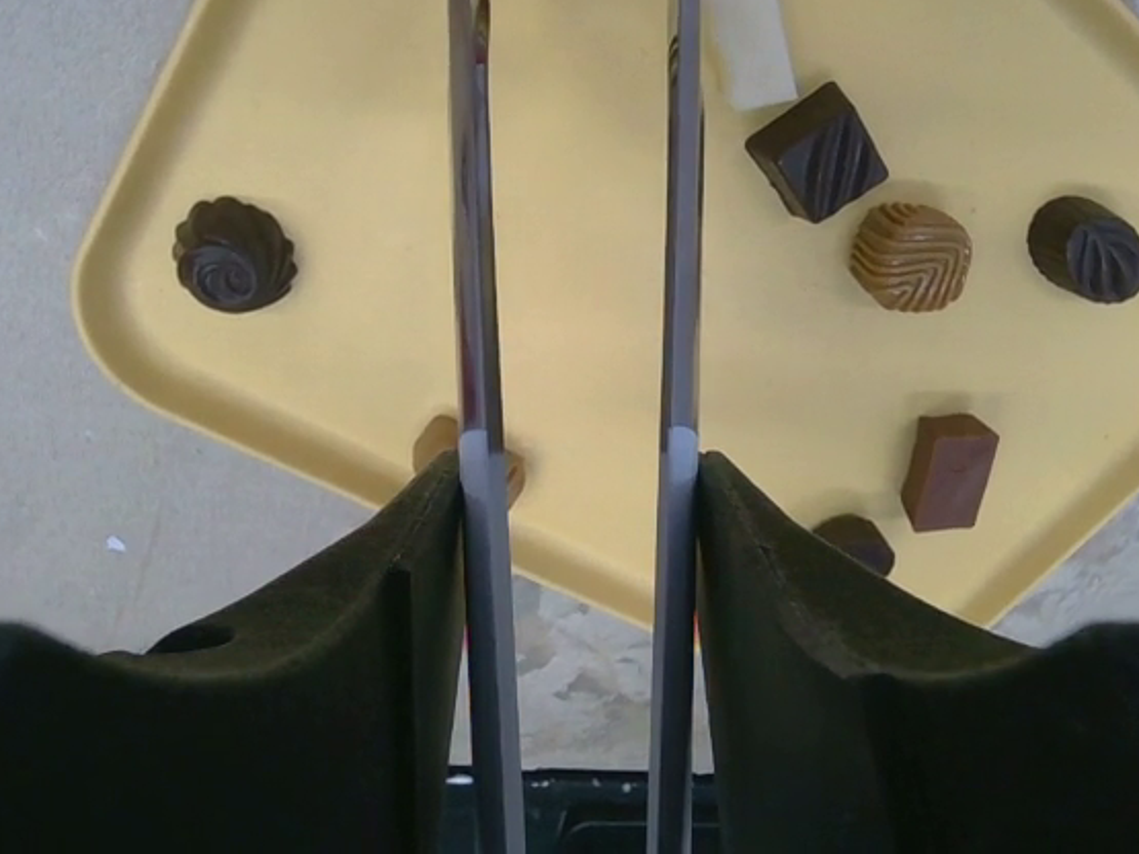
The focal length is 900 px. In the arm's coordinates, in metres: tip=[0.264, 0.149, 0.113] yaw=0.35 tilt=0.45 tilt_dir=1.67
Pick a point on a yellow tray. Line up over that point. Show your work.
Yellow tray: pixel (1018, 89)
Going straight down, the gripper lands at: (538, 266)
Offset right in the image ≈ 0.126 m
Offset up in the image ≈ 0.045 m
Image right, in the arm's axes = (cos(yaw), sin(yaw)) = (cos(0.35), sin(0.35)) = (0.939, 0.343)
Image up, in the arm's axes = (-sin(yaw), cos(yaw)) = (-0.343, 0.939)
Move = offset right * image right + offset up * image up = 0.126 * (0.939, 0.343) + 0.045 * (-0.343, 0.939) = (0.103, 0.085) m
Target = tip + move = (0.264, 0.149) + (0.103, 0.085) = (0.367, 0.234) m
Length of the move = sqrt(0.103^2 + 0.085^2) = 0.134 m
Lined up before moving (within 0.02 m)? 0.134 >= 0.02, so no
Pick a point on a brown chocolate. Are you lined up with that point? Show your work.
Brown chocolate: pixel (957, 442)
Going straight down, the gripper lands at: (538, 266)
Offset right in the image ≈ 0.123 m
Offset up in the image ≈ -0.056 m
Image right, in the arm's axes = (cos(yaw), sin(yaw)) = (cos(0.35), sin(0.35)) = (0.939, 0.343)
Image up, in the arm's axes = (-sin(yaw), cos(yaw)) = (-0.343, 0.939)
Move = offset right * image right + offset up * image up = 0.123 * (0.939, 0.343) + (-0.056) * (-0.343, 0.939) = (0.135, -0.010) m
Target = tip + move = (0.264, 0.149) + (0.135, -0.010) = (0.399, 0.139) m
Length of the move = sqrt(0.135^2 + (-0.010)^2) = 0.135 m
Lined up (within 0.02 m)? 0.135 >= 0.02, so no
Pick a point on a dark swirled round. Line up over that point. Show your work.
Dark swirled round: pixel (1084, 243)
Going straight down, the gripper lands at: (538, 266)
Offset right in the image ≈ 0.147 m
Offset up in the image ≈ 0.006 m
Image right, in the arm's axes = (cos(yaw), sin(yaw)) = (cos(0.35), sin(0.35)) = (0.939, 0.343)
Image up, in the arm's axes = (-sin(yaw), cos(yaw)) = (-0.343, 0.939)
Move = offset right * image right + offset up * image up = 0.147 * (0.939, 0.343) + 0.006 * (-0.343, 0.939) = (0.136, 0.056) m
Target = tip + move = (0.264, 0.149) + (0.136, 0.056) = (0.400, 0.205) m
Length of the move = sqrt(0.136^2 + 0.056^2) = 0.147 m
Lined up before moving (within 0.02 m)? 0.147 >= 0.02, so no
